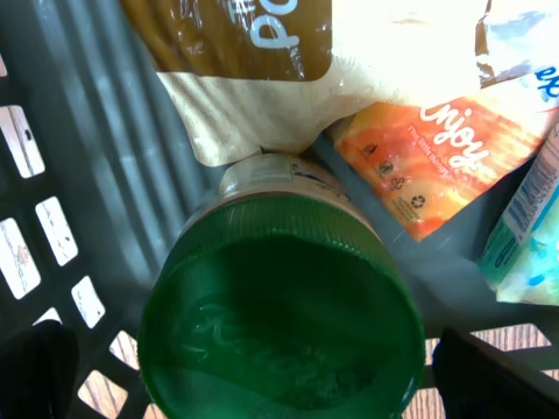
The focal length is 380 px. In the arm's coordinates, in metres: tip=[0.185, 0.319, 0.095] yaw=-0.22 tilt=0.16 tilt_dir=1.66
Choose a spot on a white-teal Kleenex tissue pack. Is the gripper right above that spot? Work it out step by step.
White-teal Kleenex tissue pack: at (551, 260)
Spot straight below the gripper: (248, 344)
Offset right in the picture ≈ 0.101 m
Offset up in the picture ≈ 0.007 m
Picture right, in the arm's axes = (cos(yaw), sin(yaw)) = (cos(-0.22), sin(-0.22)) = (0.976, -0.218)
Picture up, in the arm's axes = (-sin(yaw), cos(yaw)) = (0.218, 0.976)
Move = offset right × picture right + offset up × picture up = 0.101 × (0.976, -0.218) + 0.007 × (0.218, 0.976) = (0.100, -0.015) m
Target = tip + move = (0.185, 0.319) + (0.100, -0.015) = (0.285, 0.304) m
Distance to move = √(0.100² + (-0.015)²) = 0.101 m
Lined up (within 0.02 m)? 0.101 ≥ 0.02, so no
